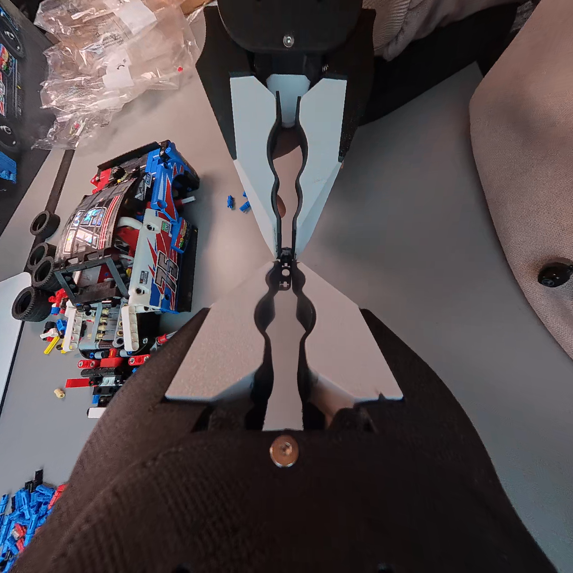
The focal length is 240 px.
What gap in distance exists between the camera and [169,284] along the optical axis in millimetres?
232

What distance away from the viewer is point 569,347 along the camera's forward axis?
0.440 feet

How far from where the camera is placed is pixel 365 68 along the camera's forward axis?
0.425ft

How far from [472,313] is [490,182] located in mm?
95

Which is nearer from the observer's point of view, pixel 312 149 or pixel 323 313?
pixel 323 313

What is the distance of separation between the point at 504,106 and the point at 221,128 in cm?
19.1

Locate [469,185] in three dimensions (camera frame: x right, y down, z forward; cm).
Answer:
(14.1, -7.8, 18.5)

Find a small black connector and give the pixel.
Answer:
[285,272]

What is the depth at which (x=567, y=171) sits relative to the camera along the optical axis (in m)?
0.132

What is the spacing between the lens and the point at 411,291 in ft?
0.578

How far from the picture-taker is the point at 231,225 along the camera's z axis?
255 mm

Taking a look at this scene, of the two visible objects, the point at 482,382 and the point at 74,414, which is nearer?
the point at 482,382

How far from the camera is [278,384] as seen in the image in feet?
0.617

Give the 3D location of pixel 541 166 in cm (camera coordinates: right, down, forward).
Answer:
(15.2, -7.1, 14.3)

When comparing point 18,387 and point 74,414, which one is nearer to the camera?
point 74,414

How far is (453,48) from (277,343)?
295 mm

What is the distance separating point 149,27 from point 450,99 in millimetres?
433

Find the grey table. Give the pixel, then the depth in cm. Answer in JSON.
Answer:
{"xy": [402, 248], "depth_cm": 18.8}

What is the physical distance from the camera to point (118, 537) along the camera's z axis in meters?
0.039
